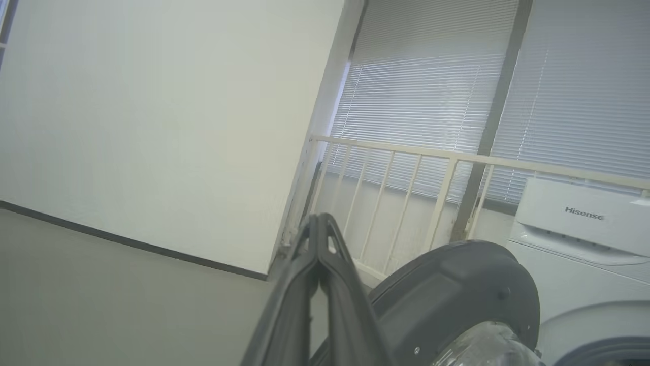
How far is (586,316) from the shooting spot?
36.9cm

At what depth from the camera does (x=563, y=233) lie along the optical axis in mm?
404

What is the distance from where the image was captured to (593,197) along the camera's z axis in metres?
0.392

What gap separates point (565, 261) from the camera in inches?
15.49

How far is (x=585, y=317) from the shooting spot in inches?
14.56

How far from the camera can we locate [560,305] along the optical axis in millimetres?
389

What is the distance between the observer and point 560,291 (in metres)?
0.393
